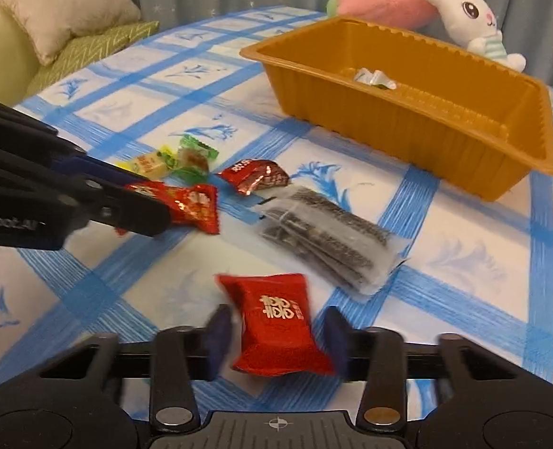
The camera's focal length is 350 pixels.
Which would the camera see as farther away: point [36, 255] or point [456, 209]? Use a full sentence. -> Given point [36, 255] and point [456, 209], the farther one from the lens is point [456, 209].
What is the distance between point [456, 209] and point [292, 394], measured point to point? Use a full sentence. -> Going straight from point [456, 209] to point [292, 394] covers 18.1 cm.
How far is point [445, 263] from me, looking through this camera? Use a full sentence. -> The range from the camera to point [445, 263] is 20.3 cm.
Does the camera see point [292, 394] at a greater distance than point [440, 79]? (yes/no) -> No
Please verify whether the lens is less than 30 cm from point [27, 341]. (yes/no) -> Yes
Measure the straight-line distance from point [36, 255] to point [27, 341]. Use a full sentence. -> A string stretched from point [36, 255] to point [27, 341] would measure 6.3 cm.
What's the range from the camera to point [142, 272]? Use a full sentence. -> The camera is separated from point [142, 272] by 18.9 cm.
